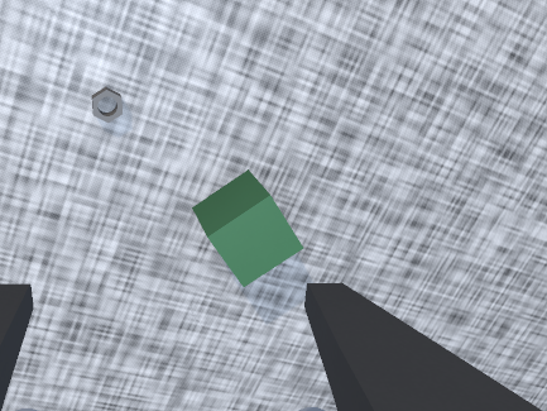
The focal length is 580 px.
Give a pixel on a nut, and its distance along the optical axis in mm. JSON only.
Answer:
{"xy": [114, 111], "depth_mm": 188}

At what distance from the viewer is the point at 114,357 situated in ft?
0.75

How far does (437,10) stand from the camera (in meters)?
0.22

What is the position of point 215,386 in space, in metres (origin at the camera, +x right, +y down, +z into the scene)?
(-0.026, 0.080, 0.252)

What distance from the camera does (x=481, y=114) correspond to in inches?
9.45

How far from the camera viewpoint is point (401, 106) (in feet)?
0.74

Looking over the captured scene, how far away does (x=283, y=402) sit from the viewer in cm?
26.9

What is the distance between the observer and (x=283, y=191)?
0.23 metres

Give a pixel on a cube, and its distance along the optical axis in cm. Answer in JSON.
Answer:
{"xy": [246, 228], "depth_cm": 19.6}

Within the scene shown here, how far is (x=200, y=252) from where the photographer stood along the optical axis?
22.3 centimetres

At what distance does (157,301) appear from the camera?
0.23 metres

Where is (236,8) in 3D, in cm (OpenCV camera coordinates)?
(-1.3, -6.4, 19.2)
